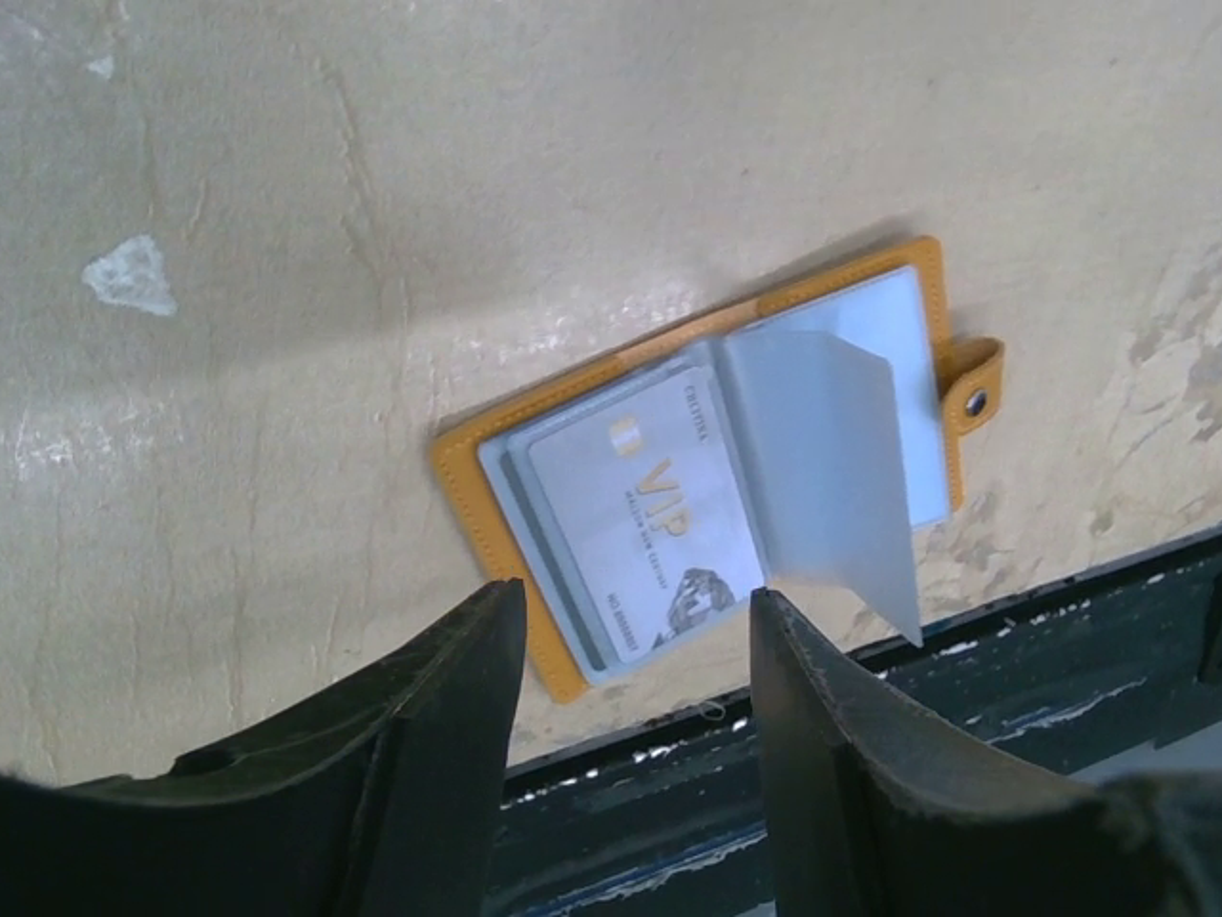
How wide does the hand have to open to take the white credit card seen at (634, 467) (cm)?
About 5.4 centimetres
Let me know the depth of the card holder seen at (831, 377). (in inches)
About 9.0 inches
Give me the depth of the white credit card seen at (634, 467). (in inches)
About 9.2 inches
